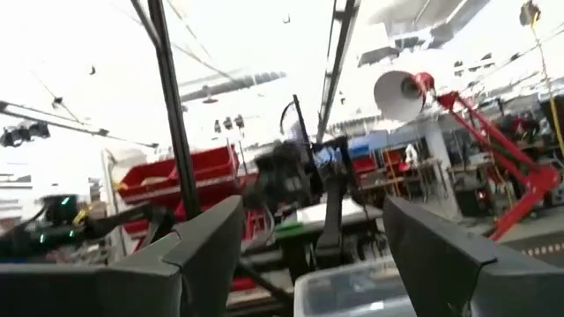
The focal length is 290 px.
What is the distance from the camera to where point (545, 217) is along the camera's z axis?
162.27 inches

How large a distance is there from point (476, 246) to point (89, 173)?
5.037 m

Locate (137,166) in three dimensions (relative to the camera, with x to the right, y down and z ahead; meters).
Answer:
(-1.594, 0.067, 3.091)

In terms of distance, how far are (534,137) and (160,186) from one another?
5238 mm

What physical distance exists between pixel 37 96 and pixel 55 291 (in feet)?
14.762

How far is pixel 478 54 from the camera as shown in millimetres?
4076

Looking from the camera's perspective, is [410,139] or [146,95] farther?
[410,139]

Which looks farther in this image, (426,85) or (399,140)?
(399,140)

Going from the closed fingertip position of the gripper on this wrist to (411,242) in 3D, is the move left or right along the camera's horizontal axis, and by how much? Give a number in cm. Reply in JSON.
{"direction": "right", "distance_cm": 2.8}

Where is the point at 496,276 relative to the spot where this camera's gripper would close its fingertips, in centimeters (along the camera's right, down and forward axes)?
(3.1, 0.4, -5.4)

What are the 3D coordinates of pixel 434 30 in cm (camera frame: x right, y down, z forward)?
(197.1, -170.7, 369.5)

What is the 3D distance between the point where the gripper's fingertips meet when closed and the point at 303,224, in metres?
1.170

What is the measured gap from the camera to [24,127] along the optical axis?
12.272 feet

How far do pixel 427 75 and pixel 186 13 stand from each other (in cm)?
277.8

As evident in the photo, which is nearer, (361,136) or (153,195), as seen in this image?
(153,195)

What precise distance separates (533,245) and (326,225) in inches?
150.76

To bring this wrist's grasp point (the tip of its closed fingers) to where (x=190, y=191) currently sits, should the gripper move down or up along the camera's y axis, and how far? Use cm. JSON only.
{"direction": "down", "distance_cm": 6.7}

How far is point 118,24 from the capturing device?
9.014 ft

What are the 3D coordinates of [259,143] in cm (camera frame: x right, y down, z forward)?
(-38.1, -27.3, 441.7)

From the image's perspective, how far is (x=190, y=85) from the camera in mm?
3671

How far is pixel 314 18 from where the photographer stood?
312.3 cm

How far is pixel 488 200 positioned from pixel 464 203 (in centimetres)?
33.8

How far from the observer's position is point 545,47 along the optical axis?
156.03 inches

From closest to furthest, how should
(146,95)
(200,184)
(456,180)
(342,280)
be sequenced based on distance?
1. (342,280)
2. (200,184)
3. (146,95)
4. (456,180)

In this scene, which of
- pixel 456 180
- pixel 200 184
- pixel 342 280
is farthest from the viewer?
pixel 456 180

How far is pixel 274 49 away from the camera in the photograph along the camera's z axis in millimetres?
3493

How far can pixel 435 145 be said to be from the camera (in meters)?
4.804
